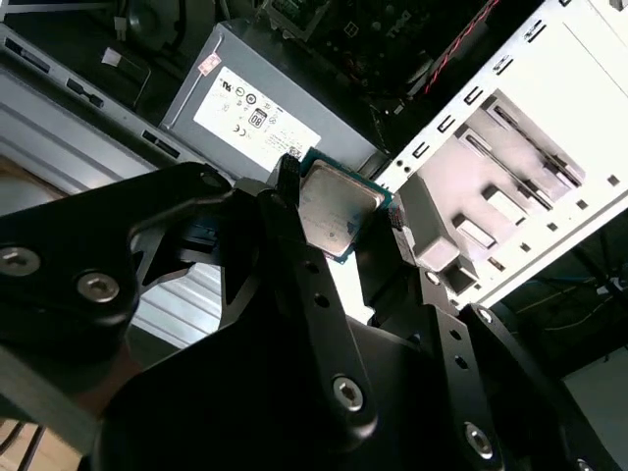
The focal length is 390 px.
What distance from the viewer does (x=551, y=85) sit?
0.394 metres

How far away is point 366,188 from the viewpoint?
0.145 meters

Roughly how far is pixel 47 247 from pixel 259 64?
0.208 m

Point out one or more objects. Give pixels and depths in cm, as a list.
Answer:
- cpu (338, 211): 14.9 cm

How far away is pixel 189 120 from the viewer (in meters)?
0.263

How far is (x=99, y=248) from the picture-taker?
2.81 inches

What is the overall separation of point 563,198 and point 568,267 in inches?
48.19

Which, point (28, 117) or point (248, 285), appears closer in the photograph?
point (248, 285)

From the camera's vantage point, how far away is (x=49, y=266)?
0.064 m

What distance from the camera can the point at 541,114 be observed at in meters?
0.408

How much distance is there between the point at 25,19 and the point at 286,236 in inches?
11.08

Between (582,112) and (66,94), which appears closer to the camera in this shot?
(66,94)

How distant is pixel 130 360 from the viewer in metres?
0.066

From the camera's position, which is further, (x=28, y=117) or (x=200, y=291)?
(x=200, y=291)

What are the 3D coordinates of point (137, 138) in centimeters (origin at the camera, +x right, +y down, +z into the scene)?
(-11.8, -6.4, 26.1)

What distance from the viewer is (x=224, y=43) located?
23.8 centimetres

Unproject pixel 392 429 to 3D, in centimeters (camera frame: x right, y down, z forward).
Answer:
(1.4, 3.5, 6.9)

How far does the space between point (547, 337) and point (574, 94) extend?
162.3 cm
